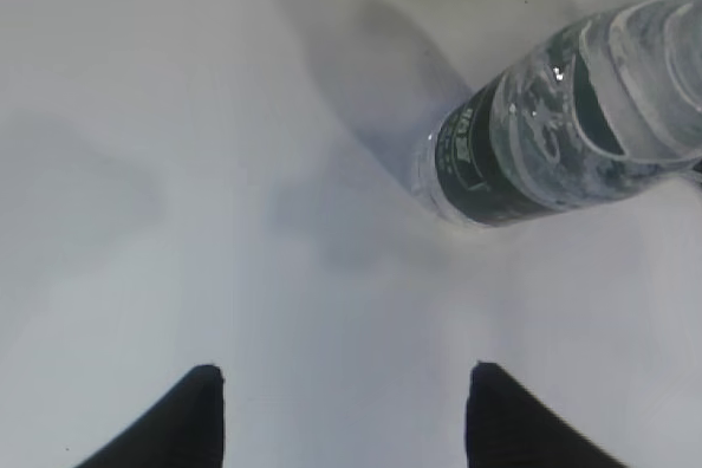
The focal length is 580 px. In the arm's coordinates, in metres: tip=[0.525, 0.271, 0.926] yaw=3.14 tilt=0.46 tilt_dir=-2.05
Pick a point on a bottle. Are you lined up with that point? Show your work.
Bottle: pixel (571, 118)
Where the gripper would land: (269, 334)
Offset right in the image ≈ 0.075 m
Offset up in the image ≈ 0.074 m
Image right, in the arm's axes = (cos(yaw), sin(yaw)) = (cos(3.14), sin(3.14)) = (-1.000, 0.002)
Image up, in the arm's axes = (-sin(yaw), cos(yaw)) = (-0.002, -1.000)
Move = offset right * image right + offset up * image up = 0.075 * (-1.000, 0.002) + 0.074 * (-0.002, -1.000) = (-0.075, -0.074) m
Goal = tip + move = (0.525, 0.271) + (-0.075, -0.074) = (0.450, 0.197) m
Length of the move = sqrt((-0.075)^2 + (-0.074)^2) = 0.105 m
Lined up (within 0.02 m)? 0.105 >= 0.02, so no
